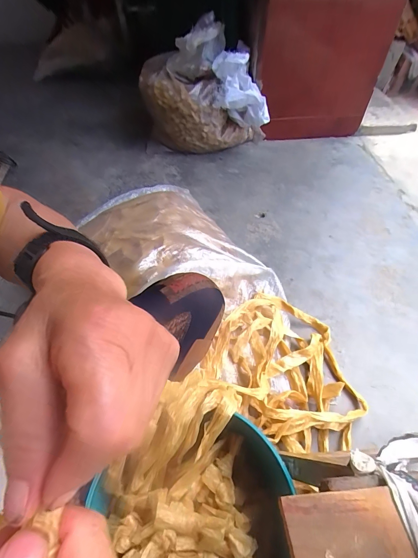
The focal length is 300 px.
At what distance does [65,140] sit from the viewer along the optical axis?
1.457m

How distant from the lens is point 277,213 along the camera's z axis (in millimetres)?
1092

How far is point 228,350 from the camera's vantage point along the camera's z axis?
693mm

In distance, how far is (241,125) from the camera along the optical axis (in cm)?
131.3

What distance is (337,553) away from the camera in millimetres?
202

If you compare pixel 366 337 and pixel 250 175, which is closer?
pixel 366 337

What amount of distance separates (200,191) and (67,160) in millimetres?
668

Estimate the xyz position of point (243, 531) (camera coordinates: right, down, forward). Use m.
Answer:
(0.045, 0.327, 0.392)

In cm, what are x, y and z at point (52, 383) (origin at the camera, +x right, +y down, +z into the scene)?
(-6.6, 4.4, 12.7)

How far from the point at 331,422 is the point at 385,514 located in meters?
0.441

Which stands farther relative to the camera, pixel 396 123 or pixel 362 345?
pixel 396 123

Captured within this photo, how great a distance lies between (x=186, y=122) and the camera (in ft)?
4.015

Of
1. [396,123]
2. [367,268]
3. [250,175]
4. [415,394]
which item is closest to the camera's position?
[415,394]

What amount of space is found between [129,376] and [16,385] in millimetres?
46

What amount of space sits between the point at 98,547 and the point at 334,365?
2.311 ft

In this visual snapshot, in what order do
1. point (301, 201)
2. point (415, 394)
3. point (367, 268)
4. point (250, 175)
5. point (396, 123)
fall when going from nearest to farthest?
1. point (415, 394)
2. point (367, 268)
3. point (301, 201)
4. point (250, 175)
5. point (396, 123)

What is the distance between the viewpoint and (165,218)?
83.0 cm

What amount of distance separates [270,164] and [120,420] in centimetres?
136.1

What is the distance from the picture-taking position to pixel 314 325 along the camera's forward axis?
2.590 feet

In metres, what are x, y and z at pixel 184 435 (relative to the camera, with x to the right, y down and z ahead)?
(-0.033, 0.212, 0.409)

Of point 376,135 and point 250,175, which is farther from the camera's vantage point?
point 376,135

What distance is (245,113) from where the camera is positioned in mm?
1222

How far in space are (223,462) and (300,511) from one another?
251 millimetres
